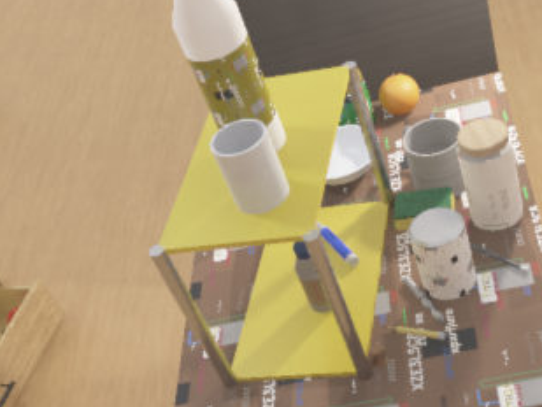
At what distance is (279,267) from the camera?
1.358 m

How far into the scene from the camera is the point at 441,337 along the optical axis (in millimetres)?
1158

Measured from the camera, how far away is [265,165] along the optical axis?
1031mm

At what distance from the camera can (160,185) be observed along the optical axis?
2.724m

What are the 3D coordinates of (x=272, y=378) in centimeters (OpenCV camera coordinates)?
(0.2, 23.3, 120.1)

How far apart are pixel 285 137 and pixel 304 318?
0.866 ft

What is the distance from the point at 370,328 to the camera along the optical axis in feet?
3.976

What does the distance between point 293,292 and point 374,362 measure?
0.198 m

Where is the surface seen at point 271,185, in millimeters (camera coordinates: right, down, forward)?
(0, -21, 1046)

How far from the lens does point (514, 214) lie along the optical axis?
4.151ft

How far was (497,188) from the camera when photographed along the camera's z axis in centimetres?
122.7

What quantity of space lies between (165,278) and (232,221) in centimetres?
10.6

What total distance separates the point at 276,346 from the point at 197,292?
20.0 centimetres

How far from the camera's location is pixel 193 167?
1177mm

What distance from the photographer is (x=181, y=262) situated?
2.423m

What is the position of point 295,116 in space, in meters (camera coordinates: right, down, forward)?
(0.032, -0.112, 1.194)
